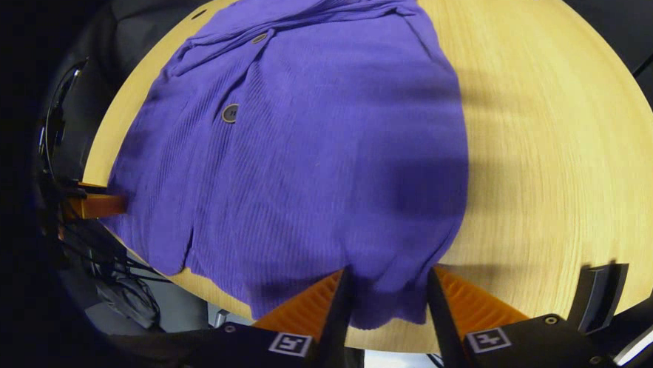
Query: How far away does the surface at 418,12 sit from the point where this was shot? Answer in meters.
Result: ~0.18 meters
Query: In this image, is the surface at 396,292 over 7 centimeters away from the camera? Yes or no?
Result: yes
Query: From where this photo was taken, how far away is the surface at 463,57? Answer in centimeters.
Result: ~17 centimeters
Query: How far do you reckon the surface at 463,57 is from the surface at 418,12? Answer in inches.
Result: ~4 inches
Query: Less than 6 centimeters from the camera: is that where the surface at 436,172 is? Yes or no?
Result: no
